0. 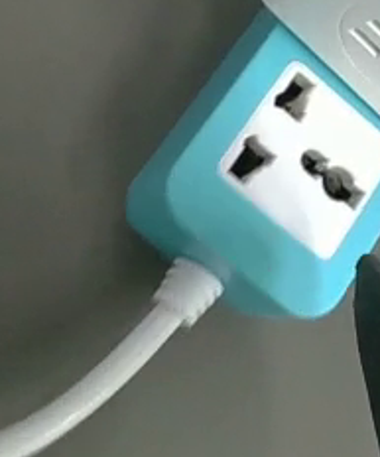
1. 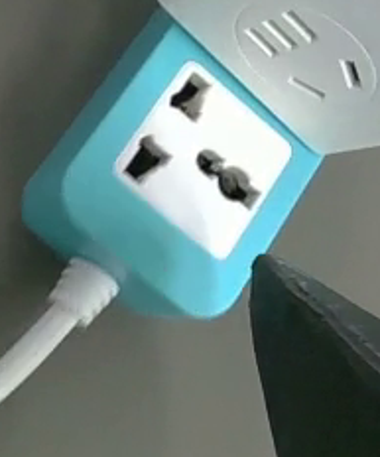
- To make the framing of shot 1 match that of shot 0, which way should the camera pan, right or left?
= left
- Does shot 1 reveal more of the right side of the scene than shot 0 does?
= yes
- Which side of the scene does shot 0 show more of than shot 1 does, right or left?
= left
